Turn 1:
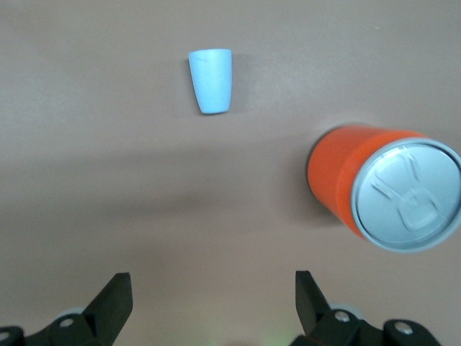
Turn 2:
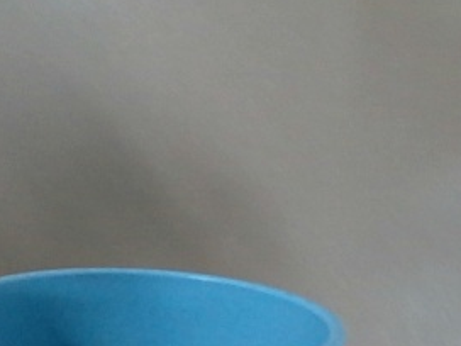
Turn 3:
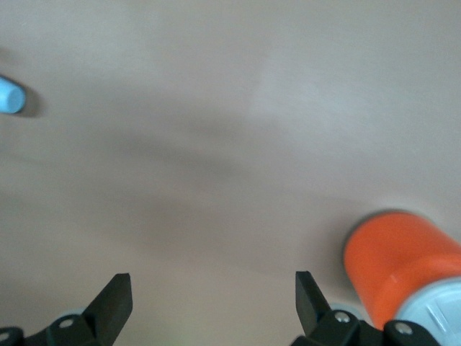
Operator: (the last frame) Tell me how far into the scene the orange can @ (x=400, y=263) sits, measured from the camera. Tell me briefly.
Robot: Estimated at 37.3 centimetres.
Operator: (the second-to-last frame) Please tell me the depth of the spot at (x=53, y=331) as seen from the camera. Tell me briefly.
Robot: Somewhere near 15.4 centimetres.
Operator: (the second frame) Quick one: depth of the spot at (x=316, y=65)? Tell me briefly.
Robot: Somewhere near 38.4 centimetres.
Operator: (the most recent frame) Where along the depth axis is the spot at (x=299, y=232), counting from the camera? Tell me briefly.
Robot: Around 54.8 centimetres.
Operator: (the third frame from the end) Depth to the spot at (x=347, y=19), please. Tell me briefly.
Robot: It's roughly 51.5 centimetres from the lens.
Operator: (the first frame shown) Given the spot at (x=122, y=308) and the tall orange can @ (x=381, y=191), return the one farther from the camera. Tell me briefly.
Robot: Probably the tall orange can @ (x=381, y=191).
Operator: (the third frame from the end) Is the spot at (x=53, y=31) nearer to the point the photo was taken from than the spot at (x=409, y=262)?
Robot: Yes.
